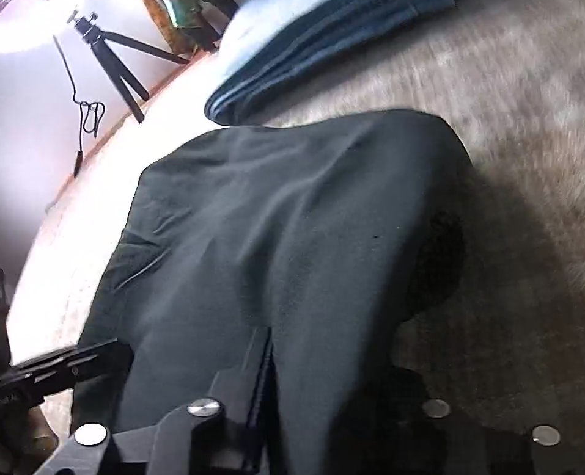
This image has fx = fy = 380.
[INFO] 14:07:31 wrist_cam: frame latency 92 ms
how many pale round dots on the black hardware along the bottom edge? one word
Four
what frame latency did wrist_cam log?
It logged a frame latency of 92 ms.
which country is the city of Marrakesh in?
Marrakesh is in Morocco.
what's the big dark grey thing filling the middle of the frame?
It's a piece of dark grey cloth with folds in it.
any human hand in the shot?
No, there's no human hand in view.
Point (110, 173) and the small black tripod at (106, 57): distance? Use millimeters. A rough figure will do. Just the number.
198
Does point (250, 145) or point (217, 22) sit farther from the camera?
point (217, 22)
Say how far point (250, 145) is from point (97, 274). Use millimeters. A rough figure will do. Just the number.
263
